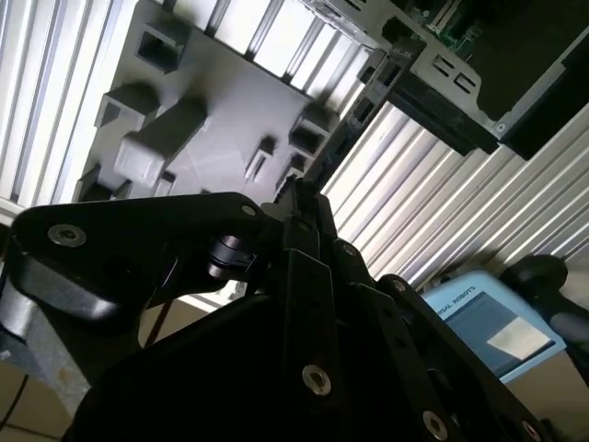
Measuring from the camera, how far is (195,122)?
1.067ft

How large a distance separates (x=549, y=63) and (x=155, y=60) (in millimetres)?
278

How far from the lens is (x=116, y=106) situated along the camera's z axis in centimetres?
33.5

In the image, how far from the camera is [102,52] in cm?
33.0

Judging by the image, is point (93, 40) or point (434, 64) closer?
point (434, 64)

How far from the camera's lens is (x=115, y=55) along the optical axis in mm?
332

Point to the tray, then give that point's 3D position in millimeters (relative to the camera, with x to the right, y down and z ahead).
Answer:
(222,120), at (-69, -98, 354)

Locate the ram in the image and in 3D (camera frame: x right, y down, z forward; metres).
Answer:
(342, 133), at (0.021, -0.038, 0.158)

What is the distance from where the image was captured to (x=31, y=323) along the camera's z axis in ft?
0.222

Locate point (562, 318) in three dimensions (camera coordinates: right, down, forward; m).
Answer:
(0.303, 0.110, 0.405)

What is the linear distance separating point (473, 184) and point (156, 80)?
0.340 meters

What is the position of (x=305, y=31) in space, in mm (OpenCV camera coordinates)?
(10, -167, 321)

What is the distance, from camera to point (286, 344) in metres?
0.067

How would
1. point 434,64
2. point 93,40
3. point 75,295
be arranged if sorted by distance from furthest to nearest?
point 93,40 → point 434,64 → point 75,295

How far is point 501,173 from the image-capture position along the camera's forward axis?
387 millimetres

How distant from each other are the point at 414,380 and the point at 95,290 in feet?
0.203

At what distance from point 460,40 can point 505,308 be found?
0.308 meters

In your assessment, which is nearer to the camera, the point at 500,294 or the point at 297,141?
the point at 297,141

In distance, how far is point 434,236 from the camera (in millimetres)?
427
